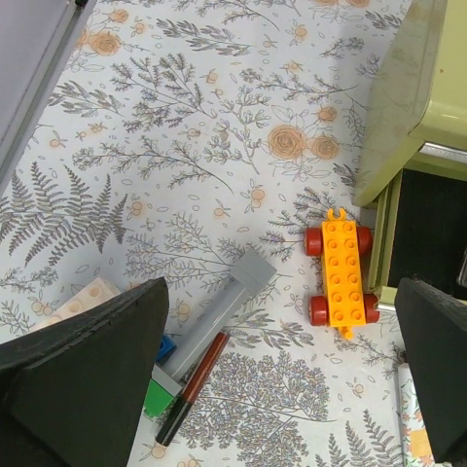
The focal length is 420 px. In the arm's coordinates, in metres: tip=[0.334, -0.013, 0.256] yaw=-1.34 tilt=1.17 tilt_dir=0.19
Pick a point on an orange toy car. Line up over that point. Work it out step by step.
Orange toy car: at (340, 240)
Spot straight below the gripper: (254, 335)
Error right in the image: about 0.075 m
Error up in the image: about 0.084 m
Image right, in the arm's axes = (cos(yaw), sin(yaw)) = (cos(-1.34), sin(-1.34)) = (0.229, -0.973)
Image up, in the arm's axes = (-sin(yaw), cos(yaw)) = (0.973, 0.229)
Move = error right * image right + error up * image up = 0.075 * (0.229, -0.973) + 0.084 * (0.973, 0.229) = (0.099, -0.054) m
Target = tip + move = (0.334, -0.013) + (0.099, -0.054) = (0.433, -0.067) m
Distance to move = sqrt(0.099^2 + (-0.054)^2) = 0.113 m
Lined up already (within 0.02 m)? 0.113 >= 0.02, so no
